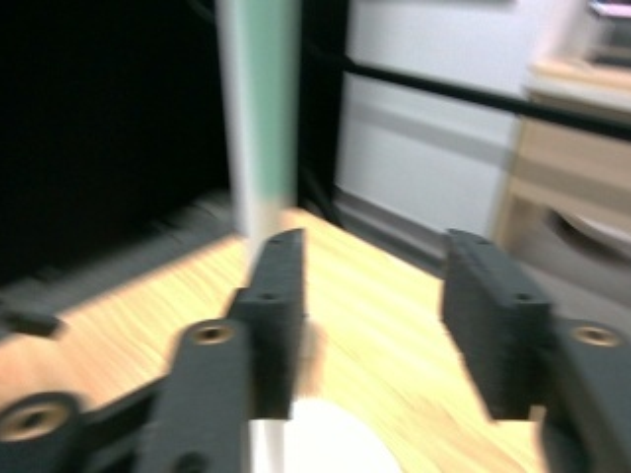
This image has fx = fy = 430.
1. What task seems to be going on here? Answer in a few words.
Probably handling the pale green and white object
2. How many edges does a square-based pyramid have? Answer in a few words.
Eight edges
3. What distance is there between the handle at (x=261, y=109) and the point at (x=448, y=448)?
roughly 0.36 meters
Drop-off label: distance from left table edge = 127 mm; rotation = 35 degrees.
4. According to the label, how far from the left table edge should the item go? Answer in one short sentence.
It should go 127 mm from the left table edge.
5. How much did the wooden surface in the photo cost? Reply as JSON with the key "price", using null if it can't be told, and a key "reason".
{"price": null, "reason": "A photo of the surface can't show what it cost."}
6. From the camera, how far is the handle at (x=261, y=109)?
roughly 0.15 meters
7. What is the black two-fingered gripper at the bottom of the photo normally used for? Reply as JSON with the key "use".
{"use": "grasping and holding objects"}
